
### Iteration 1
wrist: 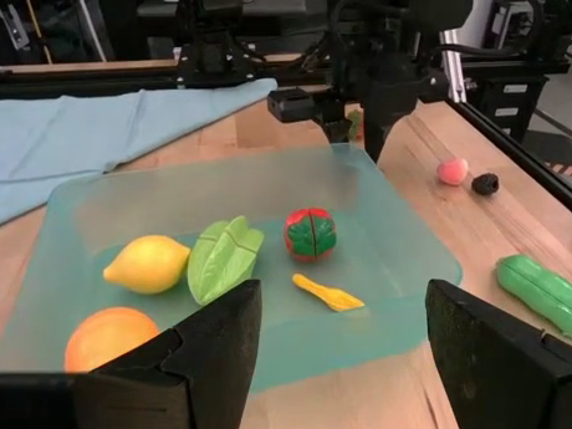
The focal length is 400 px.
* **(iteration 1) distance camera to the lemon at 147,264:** 11.3 in

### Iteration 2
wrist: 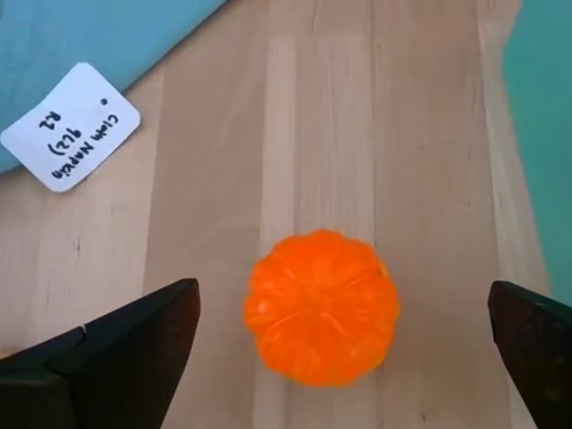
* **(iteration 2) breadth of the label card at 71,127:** 1.9 in
